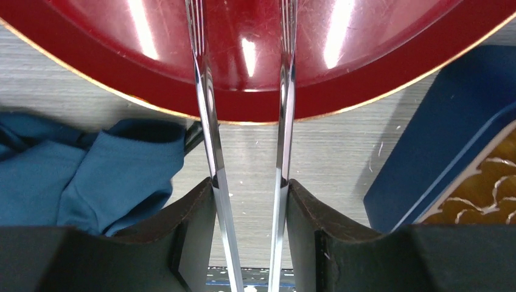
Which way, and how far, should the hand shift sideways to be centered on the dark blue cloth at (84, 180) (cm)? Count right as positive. -13.3
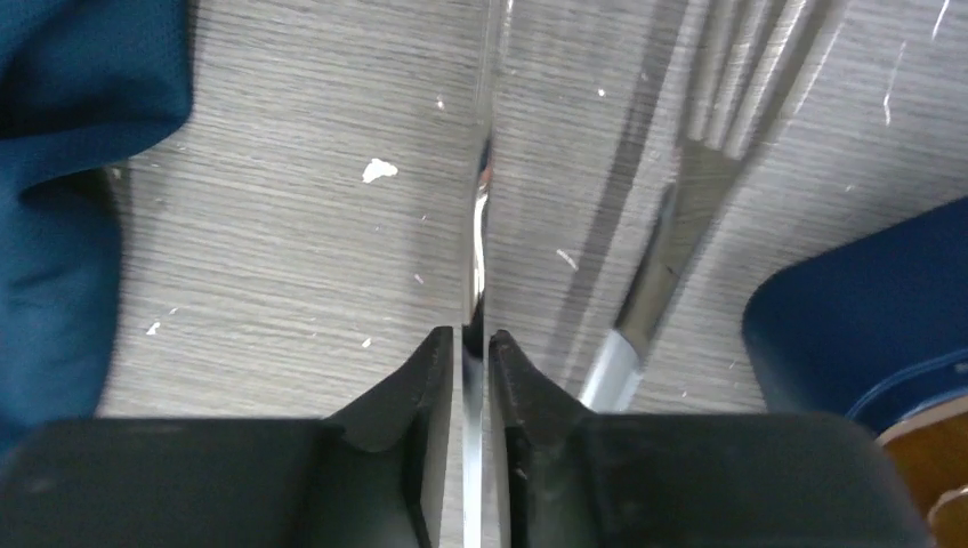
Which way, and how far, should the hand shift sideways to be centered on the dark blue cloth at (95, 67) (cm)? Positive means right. -9.7
